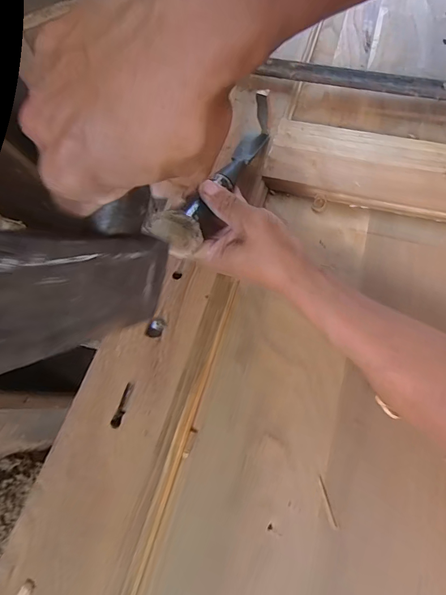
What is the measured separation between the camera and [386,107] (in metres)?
0.450

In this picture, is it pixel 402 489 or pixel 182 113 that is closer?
pixel 182 113

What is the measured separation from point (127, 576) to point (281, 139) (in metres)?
0.464

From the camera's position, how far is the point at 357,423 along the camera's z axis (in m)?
0.362

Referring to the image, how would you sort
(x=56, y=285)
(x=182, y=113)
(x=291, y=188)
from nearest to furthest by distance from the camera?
(x=182, y=113) → (x=56, y=285) → (x=291, y=188)

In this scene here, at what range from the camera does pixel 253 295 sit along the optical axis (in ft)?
1.367

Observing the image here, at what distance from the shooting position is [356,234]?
417mm

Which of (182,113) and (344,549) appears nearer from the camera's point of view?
(182,113)

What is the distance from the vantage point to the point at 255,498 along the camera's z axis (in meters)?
0.373

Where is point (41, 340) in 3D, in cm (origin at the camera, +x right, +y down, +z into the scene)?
(-9.2, 1.7, 23.0)

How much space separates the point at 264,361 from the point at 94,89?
30.2 cm

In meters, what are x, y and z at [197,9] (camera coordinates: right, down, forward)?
(-0.011, -0.118, 0.136)

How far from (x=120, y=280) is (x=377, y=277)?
0.273m

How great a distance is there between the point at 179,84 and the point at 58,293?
0.422 ft

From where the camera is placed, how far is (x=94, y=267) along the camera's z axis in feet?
0.756

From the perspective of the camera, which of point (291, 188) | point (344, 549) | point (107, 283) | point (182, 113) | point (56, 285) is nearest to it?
point (182, 113)

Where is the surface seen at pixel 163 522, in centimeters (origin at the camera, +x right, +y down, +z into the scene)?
(-4.3, 18.2, 38.9)

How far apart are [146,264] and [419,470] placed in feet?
0.965

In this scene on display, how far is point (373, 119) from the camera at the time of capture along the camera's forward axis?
1.489 feet

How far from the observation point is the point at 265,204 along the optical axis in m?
0.462

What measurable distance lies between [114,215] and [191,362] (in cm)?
22.1

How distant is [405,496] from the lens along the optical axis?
13.44 inches

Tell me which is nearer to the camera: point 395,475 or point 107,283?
point 107,283
